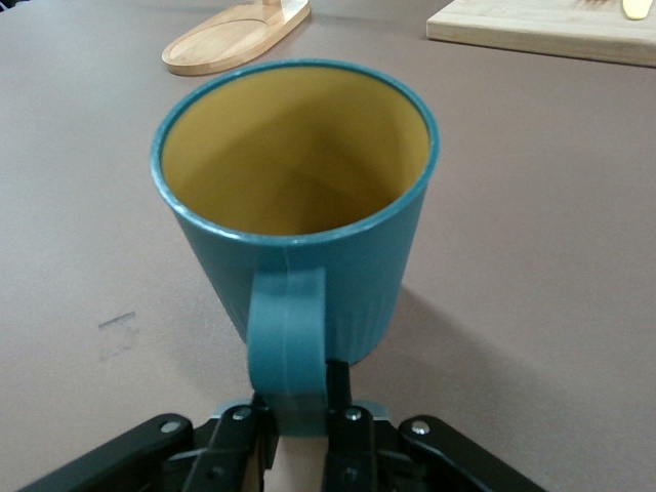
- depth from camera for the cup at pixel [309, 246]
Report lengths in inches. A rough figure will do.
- Close to 4 in.
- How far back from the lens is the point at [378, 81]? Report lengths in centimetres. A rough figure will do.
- The camera is 12 cm from the point at [378, 81].
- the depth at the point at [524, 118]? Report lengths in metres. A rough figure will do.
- That's 0.27 m.
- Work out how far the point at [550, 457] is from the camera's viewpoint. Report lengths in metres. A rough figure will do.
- The camera is 0.14 m from the point at [550, 457].
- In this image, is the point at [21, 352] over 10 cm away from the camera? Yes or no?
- Yes
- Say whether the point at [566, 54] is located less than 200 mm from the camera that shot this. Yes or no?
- No
